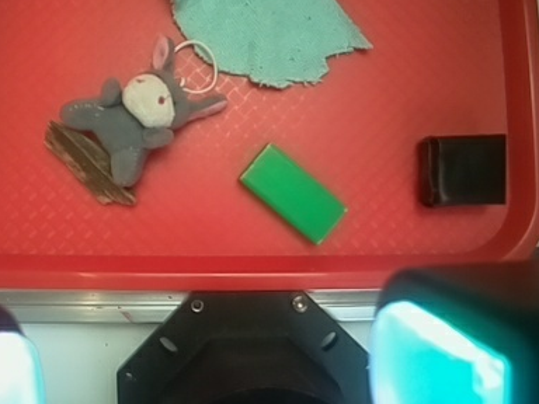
### If a printer prints this photo starting from its bottom edge, which of the green block at (292, 191) or the gray animal gets printed first?
1: the green block
2: the gray animal
1: the green block

### After an up-down flip of the picture, where would the gray animal sit relative to the black block at (463, 171): left or right?
1: right
2: left
2: left

### In a mirror-image copy of this photo, is the gray animal to the right or left of the green block at (292, 191)?
1: right
2: left
1: right

### Would nudging the black block at (463, 171) rightward in the camera's view give it more room from the green block at (292, 191)?
1: no
2: yes
2: yes

